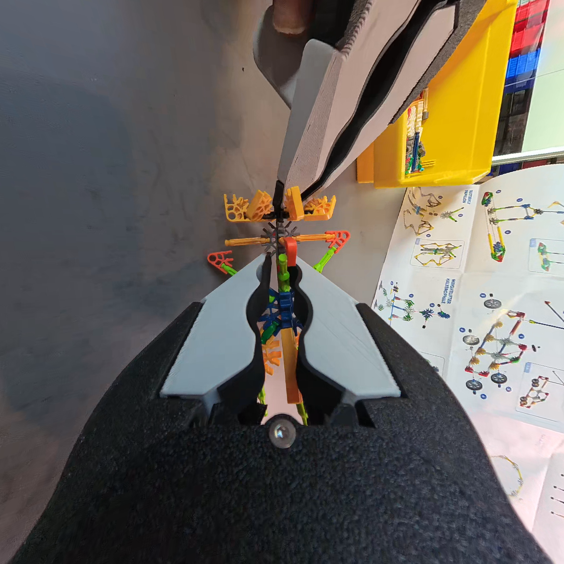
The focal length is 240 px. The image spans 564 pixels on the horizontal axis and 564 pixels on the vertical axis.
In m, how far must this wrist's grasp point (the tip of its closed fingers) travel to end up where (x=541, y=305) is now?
0.372

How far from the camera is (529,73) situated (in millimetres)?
3080

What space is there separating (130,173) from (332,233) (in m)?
0.102

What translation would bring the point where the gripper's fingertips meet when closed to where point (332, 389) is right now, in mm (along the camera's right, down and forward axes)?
(14, 45, -87)

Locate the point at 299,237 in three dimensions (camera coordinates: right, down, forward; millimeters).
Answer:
(10, -25, 135)

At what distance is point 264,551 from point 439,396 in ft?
0.174

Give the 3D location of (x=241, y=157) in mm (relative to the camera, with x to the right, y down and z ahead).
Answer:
(-25, -77, 145)

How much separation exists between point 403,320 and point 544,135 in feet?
14.410

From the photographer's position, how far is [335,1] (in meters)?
0.069

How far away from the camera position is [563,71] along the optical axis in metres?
2.766

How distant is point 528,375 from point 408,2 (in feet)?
1.360

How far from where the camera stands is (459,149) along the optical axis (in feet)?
1.286

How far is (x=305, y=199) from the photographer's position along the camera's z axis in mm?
125

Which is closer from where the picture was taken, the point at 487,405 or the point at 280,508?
the point at 280,508

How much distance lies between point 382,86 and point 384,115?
0.041 feet

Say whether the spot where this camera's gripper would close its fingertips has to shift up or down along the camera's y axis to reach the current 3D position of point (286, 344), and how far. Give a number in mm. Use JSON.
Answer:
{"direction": "down", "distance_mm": 47}

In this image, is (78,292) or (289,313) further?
(289,313)

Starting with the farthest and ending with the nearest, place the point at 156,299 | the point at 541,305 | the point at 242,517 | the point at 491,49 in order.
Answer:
the point at 491,49, the point at 541,305, the point at 156,299, the point at 242,517

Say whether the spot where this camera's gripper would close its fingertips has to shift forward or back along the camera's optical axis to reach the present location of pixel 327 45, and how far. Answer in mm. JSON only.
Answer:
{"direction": "back", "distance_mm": 78}

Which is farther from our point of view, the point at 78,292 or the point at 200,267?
the point at 200,267

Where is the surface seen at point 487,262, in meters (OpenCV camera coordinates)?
(0.300, -0.029, 0.345)

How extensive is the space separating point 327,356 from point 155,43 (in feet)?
0.487

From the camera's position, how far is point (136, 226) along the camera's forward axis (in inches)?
4.25

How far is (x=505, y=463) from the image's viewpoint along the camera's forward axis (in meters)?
0.315

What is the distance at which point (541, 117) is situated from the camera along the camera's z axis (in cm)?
292.1

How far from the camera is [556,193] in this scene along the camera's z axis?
0.337m

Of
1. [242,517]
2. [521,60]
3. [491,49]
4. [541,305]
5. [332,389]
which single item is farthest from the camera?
[521,60]
